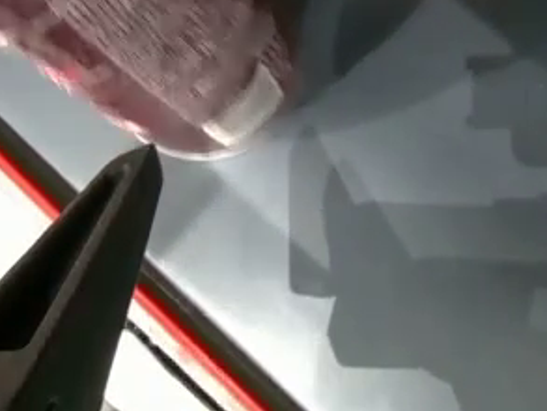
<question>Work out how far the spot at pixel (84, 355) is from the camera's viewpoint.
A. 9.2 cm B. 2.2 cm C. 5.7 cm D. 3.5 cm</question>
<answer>A.</answer>
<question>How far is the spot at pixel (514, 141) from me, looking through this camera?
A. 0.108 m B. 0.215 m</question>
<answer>B.</answer>
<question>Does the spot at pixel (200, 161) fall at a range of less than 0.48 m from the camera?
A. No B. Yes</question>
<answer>B.</answer>
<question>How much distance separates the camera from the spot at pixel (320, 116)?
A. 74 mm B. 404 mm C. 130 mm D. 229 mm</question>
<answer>D.</answer>
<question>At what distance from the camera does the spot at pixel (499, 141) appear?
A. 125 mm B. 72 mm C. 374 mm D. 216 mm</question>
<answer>D.</answer>
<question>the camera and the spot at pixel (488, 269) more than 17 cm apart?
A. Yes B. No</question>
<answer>A.</answer>
